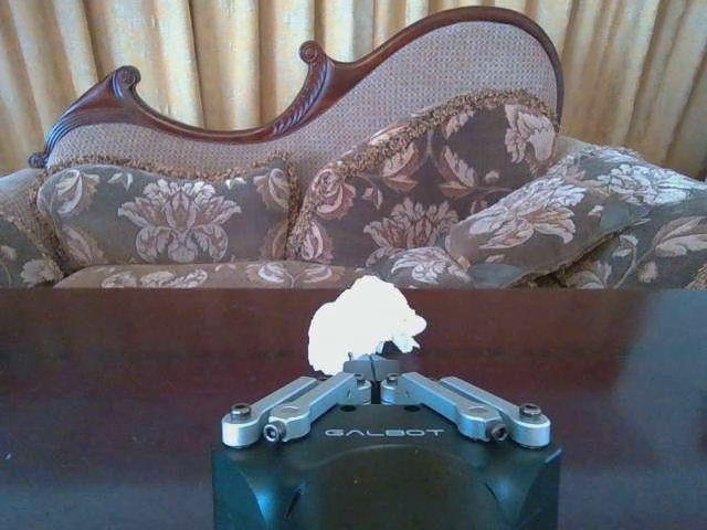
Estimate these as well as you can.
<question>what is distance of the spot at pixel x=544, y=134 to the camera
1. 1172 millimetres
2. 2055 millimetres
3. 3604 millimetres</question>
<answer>1</answer>
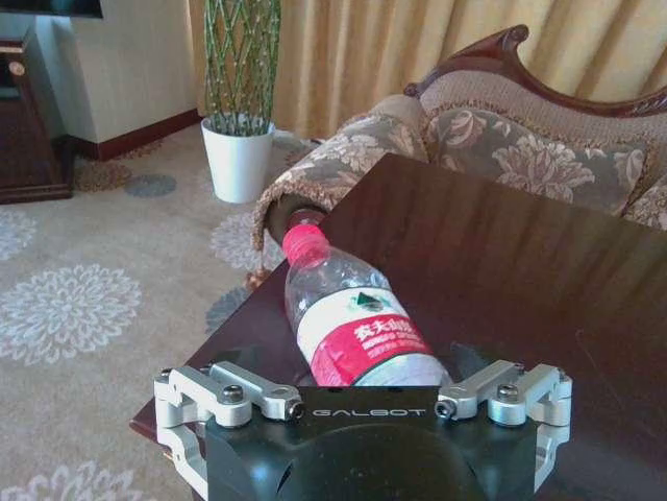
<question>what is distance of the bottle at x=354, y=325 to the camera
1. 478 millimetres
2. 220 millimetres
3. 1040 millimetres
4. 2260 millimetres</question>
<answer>2</answer>
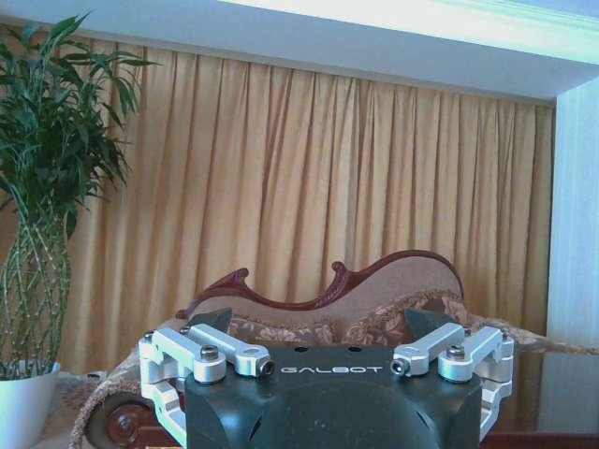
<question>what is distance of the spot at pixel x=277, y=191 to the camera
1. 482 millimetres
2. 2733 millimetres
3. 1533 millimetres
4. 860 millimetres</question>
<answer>2</answer>
